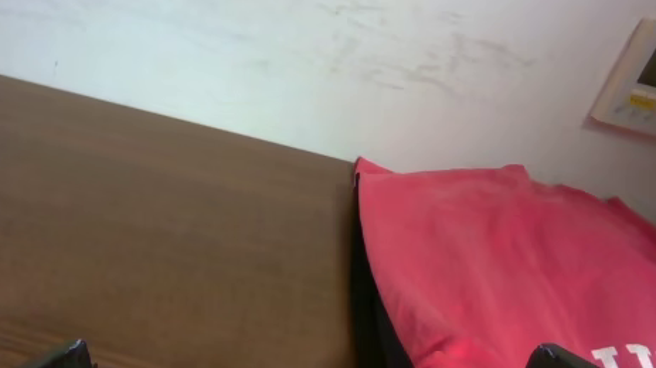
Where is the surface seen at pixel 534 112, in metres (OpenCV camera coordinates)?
(0.262, -0.090, 0.595)

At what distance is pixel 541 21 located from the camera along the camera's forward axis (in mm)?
545

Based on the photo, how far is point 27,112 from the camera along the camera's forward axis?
524mm

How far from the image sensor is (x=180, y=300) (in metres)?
0.33

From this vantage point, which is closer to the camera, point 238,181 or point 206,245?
point 206,245

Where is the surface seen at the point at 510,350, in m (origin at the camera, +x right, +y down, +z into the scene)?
(0.118, 0.108, 0.298)

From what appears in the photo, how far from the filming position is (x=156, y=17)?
561 mm

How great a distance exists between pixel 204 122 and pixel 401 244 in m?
0.34

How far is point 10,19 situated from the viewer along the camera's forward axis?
0.56 metres

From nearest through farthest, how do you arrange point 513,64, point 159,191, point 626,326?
point 626,326 → point 159,191 → point 513,64

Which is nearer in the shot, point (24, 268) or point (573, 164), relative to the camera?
point (24, 268)

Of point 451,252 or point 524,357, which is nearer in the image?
point 524,357

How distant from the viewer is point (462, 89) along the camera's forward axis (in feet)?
1.92

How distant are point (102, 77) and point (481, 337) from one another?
55.0cm

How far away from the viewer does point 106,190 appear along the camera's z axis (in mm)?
430

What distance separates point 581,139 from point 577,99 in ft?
0.18

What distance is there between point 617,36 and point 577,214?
22.0 centimetres

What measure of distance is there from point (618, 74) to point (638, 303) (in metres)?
0.31

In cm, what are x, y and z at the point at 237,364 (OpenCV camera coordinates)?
(-6.0, 11.9, 29.6)

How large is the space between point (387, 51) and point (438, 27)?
64 millimetres

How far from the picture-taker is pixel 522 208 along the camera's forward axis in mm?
495

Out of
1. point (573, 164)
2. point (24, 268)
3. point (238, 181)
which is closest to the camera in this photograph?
point (24, 268)

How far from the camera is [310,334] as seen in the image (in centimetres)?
33.7
